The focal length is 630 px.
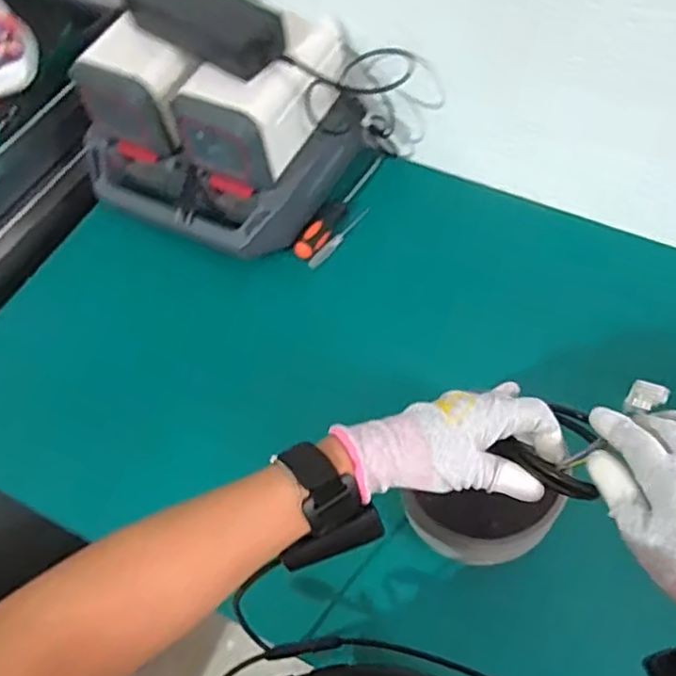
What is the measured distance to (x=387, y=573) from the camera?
56.5 cm

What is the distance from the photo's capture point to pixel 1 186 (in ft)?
2.746

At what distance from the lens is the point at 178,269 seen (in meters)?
0.996

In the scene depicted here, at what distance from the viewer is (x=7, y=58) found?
0.767 metres

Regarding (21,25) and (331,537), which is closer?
(331,537)

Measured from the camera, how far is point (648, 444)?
0.349 meters

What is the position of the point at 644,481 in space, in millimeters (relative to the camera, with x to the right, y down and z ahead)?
(176, 83, 341)

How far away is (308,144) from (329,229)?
9.6cm

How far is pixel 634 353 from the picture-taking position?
835 mm

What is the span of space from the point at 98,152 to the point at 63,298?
197 millimetres

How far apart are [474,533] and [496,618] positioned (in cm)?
12.2

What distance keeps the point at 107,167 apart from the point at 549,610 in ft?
2.362

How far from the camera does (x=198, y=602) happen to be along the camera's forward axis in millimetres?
318

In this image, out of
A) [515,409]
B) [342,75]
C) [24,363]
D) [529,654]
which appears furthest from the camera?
[24,363]

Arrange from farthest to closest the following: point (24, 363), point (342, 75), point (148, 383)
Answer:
point (148, 383)
point (24, 363)
point (342, 75)

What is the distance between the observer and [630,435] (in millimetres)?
359

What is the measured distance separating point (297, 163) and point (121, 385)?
469 millimetres

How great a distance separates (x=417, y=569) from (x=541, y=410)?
260mm

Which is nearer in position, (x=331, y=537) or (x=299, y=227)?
(x=331, y=537)

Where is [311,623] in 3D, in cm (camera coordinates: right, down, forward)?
(-2.5, 26.8, 56.0)

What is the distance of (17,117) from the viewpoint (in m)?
0.824

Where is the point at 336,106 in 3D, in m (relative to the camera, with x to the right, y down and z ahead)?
(0.002, -0.273, 0.812)
